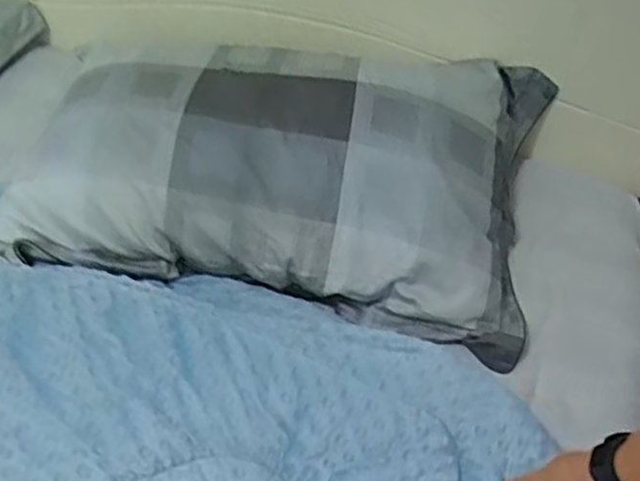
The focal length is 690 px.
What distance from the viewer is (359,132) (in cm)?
84.4

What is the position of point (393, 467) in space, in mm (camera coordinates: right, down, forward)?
(73, 225, 679)

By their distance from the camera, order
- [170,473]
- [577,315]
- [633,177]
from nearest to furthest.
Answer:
[170,473] → [577,315] → [633,177]

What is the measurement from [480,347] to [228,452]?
32.7cm

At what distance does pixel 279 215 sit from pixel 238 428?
25.5 cm

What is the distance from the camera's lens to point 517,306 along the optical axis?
2.924ft

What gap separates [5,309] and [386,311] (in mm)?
419

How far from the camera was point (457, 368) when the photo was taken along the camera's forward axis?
2.354 feet

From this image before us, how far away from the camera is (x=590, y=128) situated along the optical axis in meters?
1.02

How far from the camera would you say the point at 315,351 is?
0.71m

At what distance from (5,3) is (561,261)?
0.98 m

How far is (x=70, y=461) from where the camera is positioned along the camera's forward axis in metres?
0.65

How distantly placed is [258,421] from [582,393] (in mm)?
399

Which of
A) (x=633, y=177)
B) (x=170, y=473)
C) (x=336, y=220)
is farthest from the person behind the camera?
(x=633, y=177)

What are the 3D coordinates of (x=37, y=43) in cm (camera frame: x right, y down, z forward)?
(-50.3, -35.2, 126.5)

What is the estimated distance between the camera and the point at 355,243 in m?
0.82

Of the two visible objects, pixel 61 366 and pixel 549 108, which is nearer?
pixel 61 366

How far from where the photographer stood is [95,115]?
846mm

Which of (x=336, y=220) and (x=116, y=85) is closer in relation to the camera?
(x=336, y=220)

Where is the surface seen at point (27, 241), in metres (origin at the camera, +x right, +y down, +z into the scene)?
(-0.345, 0.001, 0.839)

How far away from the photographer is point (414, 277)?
0.82 metres

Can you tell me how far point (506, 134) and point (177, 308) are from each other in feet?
1.68

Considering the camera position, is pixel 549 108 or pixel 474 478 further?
pixel 549 108
